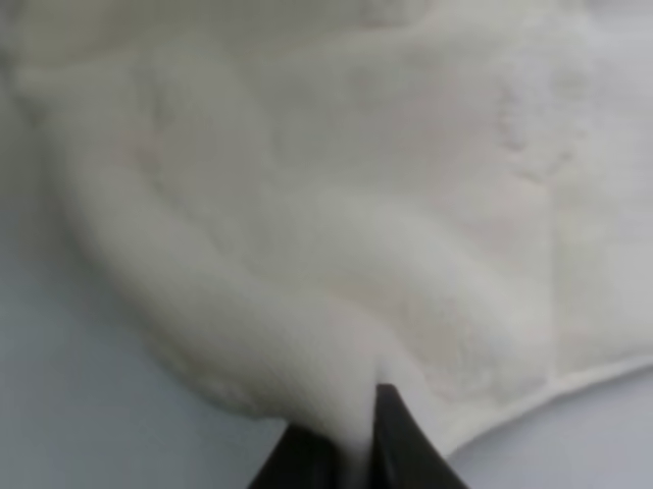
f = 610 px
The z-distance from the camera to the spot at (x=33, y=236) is 14.5 cm.
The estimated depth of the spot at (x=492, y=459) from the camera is 18.6 cm.
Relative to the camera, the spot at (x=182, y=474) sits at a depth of 16.1 cm.
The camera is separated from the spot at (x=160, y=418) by 15.8 cm.
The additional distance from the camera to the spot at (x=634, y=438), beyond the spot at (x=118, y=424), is 4.9 cm.
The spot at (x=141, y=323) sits 15.3 cm from the camera.
